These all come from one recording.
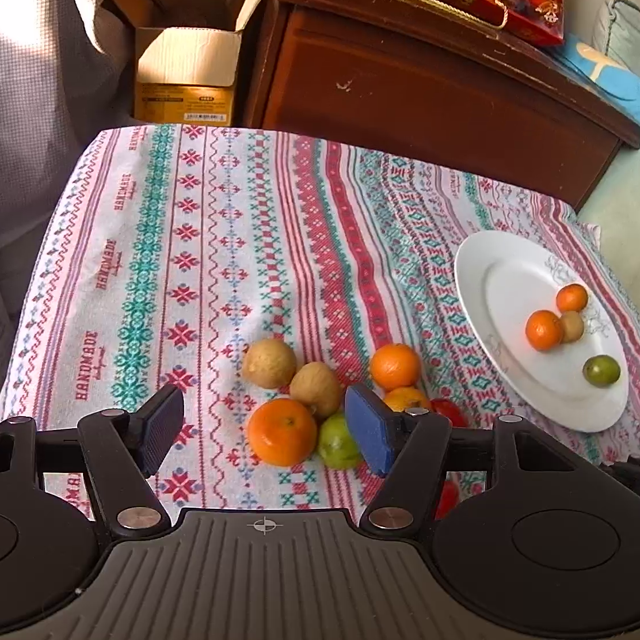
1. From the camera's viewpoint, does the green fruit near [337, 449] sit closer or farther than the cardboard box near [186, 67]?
closer
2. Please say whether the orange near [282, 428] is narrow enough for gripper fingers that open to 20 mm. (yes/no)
no
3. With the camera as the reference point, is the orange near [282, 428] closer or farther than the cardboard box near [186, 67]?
closer
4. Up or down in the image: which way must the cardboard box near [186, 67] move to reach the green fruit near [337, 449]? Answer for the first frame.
down
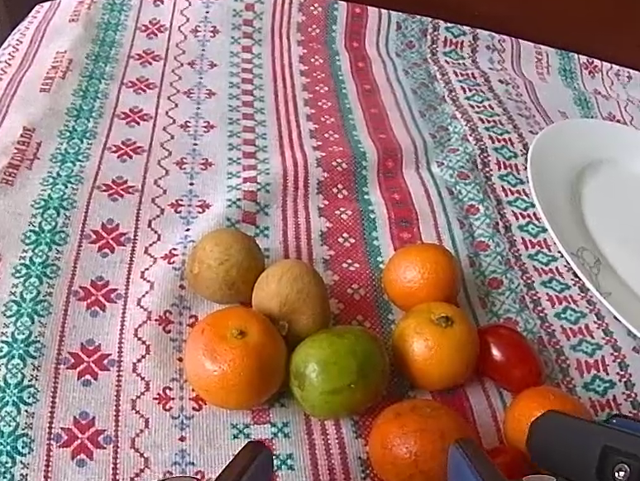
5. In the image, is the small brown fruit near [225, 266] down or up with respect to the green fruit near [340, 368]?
up
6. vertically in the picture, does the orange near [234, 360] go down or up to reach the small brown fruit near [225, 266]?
up
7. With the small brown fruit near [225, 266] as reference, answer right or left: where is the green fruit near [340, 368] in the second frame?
right
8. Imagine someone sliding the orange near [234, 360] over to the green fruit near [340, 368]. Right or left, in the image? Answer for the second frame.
right
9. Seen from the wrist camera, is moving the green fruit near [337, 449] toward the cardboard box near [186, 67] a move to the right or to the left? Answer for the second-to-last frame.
left
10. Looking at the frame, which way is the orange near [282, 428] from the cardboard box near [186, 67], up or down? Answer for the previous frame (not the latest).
down
